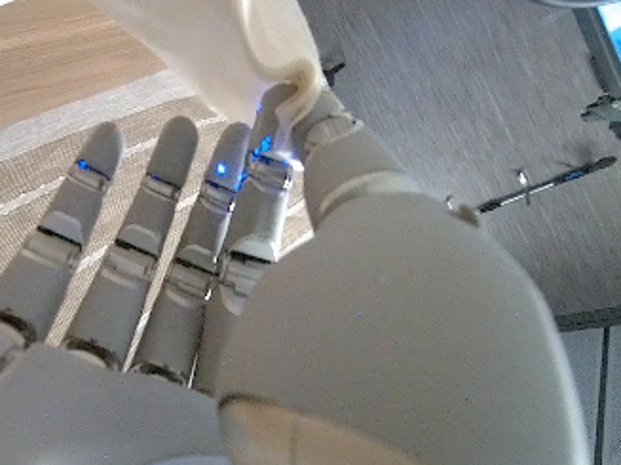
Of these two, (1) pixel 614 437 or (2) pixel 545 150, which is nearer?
(1) pixel 614 437

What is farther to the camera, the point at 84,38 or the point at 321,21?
the point at 321,21

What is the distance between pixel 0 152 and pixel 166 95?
0.317 m

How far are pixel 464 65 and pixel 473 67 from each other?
0.121 ft

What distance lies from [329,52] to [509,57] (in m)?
0.775

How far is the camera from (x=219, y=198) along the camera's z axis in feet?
0.448

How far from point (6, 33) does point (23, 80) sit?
9.7 cm

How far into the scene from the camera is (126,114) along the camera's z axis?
66.0 cm

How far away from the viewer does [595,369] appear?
80.13 inches

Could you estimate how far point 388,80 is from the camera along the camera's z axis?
7.291 feet

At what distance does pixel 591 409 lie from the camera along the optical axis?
185.4 centimetres

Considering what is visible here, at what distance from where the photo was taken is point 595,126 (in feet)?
6.416

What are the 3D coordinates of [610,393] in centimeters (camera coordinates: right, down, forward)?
(108.8, 57.7, 187.7)

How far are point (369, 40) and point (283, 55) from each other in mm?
2207

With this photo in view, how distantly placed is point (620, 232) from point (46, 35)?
224.5cm

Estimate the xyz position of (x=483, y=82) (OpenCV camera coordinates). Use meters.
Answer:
(0.676, -0.566, 2.052)

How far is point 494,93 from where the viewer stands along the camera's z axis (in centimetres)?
205.0

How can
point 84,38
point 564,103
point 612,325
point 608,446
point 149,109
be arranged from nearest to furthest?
point 84,38
point 149,109
point 608,446
point 564,103
point 612,325

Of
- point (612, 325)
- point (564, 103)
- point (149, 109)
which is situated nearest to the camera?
point (149, 109)

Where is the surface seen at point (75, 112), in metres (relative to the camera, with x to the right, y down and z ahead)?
(-0.355, -0.170, 0.588)

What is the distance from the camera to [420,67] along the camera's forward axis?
2136mm

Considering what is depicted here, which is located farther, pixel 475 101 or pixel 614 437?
pixel 475 101

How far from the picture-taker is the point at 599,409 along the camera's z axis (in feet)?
6.018
